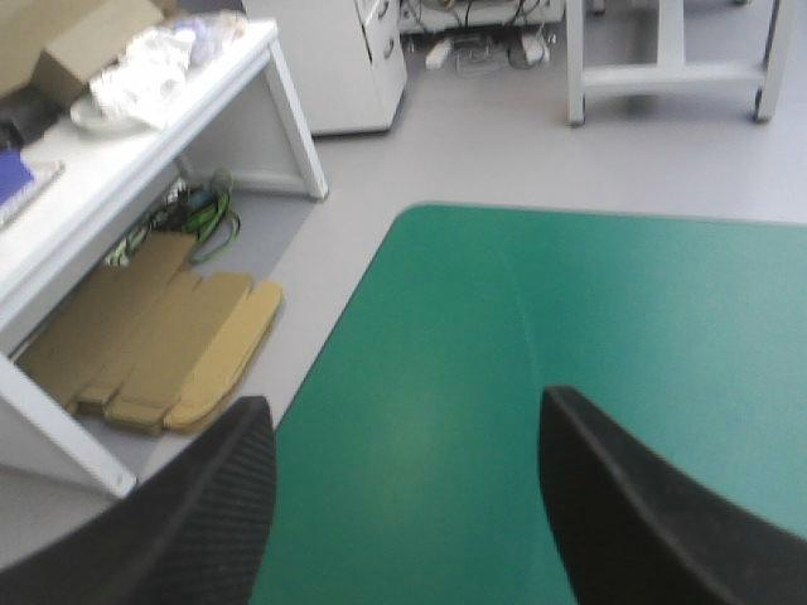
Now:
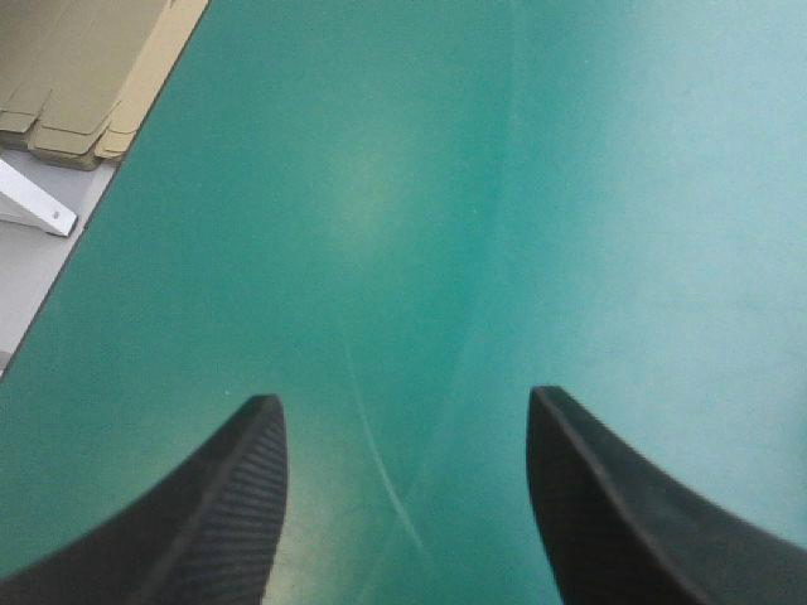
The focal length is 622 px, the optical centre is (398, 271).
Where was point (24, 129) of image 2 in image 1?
[104, 400]
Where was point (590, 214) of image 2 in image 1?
hidden
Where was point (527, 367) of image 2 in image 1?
out of view
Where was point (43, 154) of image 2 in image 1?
[117, 423]
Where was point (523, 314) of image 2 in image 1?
out of view
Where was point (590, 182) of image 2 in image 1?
hidden
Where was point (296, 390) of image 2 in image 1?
out of view
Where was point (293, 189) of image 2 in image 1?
[371, 534]
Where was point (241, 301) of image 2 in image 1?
out of view
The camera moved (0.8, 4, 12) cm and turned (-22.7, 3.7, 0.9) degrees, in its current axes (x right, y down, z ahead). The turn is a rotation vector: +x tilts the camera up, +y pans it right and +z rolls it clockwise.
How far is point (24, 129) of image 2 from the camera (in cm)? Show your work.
Same point in image 1: (104, 400)
Lens distortion: small
Without the rotation = (104, 400) rotated by (22.7, -3.7, -0.9) degrees = (54, 155)
Parallax in x = 54 - 24 = 30 px
Pixels from centre = 54 - 398 = -344 px
Depth = (focal length * move right - pixels from centre * move ahead) / parallax = (622 * 0.8 - (-344) * 12) / 30 = (497.6 - (-4128)) / 30 = 4625.6 / 30 = 154.2 cm
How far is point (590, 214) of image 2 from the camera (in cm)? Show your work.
Same point in image 1: hidden, so can't triangulate
Estimated depth ≈ 26.6 cm
